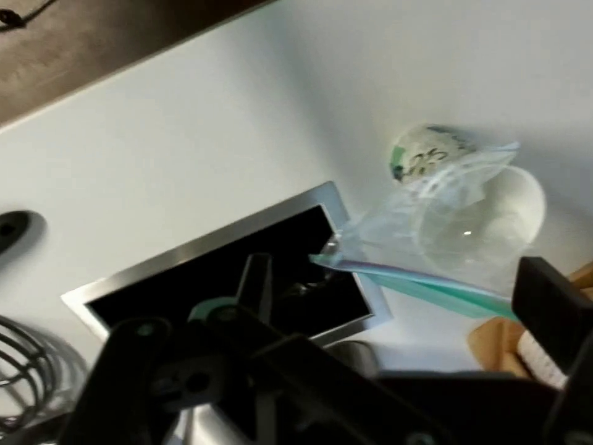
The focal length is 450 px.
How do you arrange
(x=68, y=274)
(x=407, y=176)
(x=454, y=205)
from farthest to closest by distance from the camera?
(x=68, y=274) → (x=407, y=176) → (x=454, y=205)

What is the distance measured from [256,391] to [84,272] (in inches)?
15.48

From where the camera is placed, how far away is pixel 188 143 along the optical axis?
0.383 m

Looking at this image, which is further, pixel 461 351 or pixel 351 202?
pixel 461 351

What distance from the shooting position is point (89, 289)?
0.449 metres

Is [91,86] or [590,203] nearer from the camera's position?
[91,86]

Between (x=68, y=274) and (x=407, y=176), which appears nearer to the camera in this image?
(x=407, y=176)

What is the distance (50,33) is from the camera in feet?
3.614

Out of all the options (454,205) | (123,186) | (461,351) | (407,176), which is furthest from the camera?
(461,351)

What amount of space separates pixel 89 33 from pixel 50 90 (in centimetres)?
18.4

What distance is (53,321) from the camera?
465 mm

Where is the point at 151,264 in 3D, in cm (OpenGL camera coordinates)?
(-14.0, -4.0, -44.2)

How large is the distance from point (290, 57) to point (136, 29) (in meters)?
0.915

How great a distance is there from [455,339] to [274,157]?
1.033ft

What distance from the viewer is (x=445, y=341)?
53.1cm

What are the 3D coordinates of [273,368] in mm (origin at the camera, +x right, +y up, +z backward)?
(-4, -29, -89)

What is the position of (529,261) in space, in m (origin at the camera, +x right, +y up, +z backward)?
(0.078, -0.013, -0.149)

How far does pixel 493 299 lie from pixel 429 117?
17.7 centimetres

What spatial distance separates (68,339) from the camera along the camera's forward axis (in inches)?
18.82

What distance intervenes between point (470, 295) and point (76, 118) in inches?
12.63

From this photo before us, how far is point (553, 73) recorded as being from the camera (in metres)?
0.377

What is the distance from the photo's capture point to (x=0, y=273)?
1.413 ft

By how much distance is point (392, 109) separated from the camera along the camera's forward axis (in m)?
0.382
